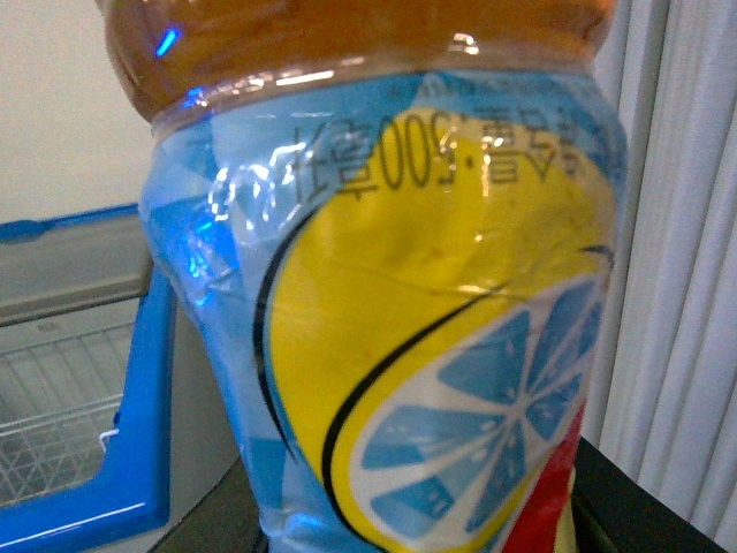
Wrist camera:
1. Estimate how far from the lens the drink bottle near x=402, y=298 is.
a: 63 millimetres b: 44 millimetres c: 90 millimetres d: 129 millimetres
a
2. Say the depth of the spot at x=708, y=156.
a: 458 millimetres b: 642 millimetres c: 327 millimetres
c
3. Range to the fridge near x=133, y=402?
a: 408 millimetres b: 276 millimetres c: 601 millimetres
a
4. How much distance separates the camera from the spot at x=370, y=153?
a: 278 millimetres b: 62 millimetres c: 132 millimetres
b
